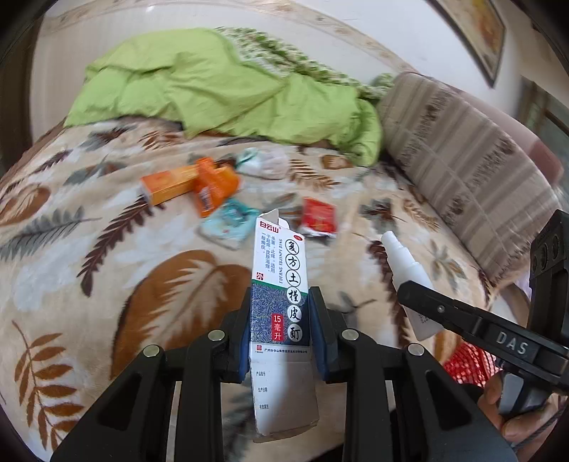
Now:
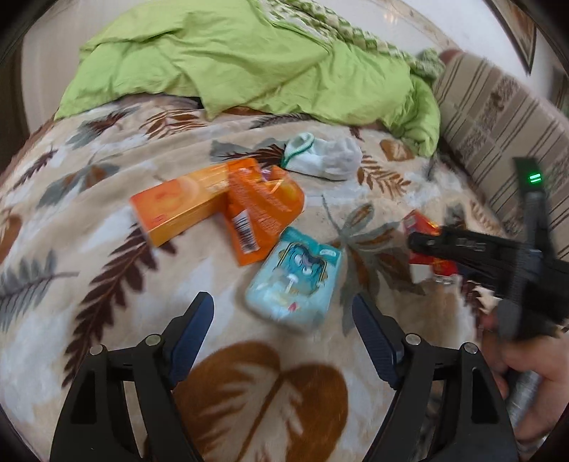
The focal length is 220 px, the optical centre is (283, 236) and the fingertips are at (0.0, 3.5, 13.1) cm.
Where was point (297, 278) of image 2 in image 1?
[229, 218]
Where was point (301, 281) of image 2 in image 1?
[231, 220]
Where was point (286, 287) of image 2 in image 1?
[222, 222]
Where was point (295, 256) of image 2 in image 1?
[231, 209]
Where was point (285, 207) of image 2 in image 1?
[227, 183]
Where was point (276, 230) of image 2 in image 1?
[221, 196]
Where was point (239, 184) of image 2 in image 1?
[203, 171]
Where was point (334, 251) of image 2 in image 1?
[257, 210]
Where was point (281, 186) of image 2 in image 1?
[225, 170]
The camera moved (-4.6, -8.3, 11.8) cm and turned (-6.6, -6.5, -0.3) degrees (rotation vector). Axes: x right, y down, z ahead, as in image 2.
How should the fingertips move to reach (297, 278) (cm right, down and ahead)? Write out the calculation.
Same point in image 1: (229, 218)
Lens distortion: small
With the camera's turn undone = (229, 218) rotated by (6.6, 6.5, 0.3) degrees = (254, 193)
Parallax in y = 193 - 278 = -85 px
Pixels from centre = 193 - 236 = -43 px
Depth = (focal length × move down - pixels from centre × move ahead) / parallax = (220 × (-8.3) - (-43) × 11.8) / (-85) = (-1826 - (-507.4)) / (-85) = -1318.6 / (-85) = 15.5 cm
Right of the camera = (x - centre x) × depth / focal length = (297 - 283) × 15.5 / 220 = 1.0 cm
Down from the camera = (y - centre y) × depth / focal length = (278 - 236) × 15.5 / 220 = 3.0 cm
Offset = (right, down, depth) - fingertips = (1.0, 3.0, 15.5) - (0.0, 3.5, 13.1) = (1.0, -0.5, 2.4) cm
Between the fingers? no
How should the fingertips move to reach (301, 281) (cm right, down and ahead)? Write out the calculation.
Same point in image 1: (231, 220)
Lens distortion: small
With the camera's turn undone = (231, 220) rotated by (6.6, 6.5, 0.3) degrees = (256, 195)
Parallax in y = 195 - 281 = -86 px
Pixels from centre = 195 - 236 = -41 px
Depth = (focal length × move down - pixels from centre × move ahead) / parallax = (220 × (-8.3) - (-41) × 11.8) / (-86) = (-1826 - (-483.8)) / (-86) = -1342.2 / (-86) = 15.6 cm
Right of the camera = (x - centre x) × depth / focal length = (301 - 283) × 15.6 / 220 = 1.3 cm
Down from the camera = (y - centre y) × depth / focal length = (281 - 236) × 15.6 / 220 = 3.2 cm
Offset = (right, down, depth) - fingertips = (1.3, 3.2, 15.6) - (0.0, 3.5, 13.1) = (1.3, -0.3, 2.5) cm
Between the fingers? no
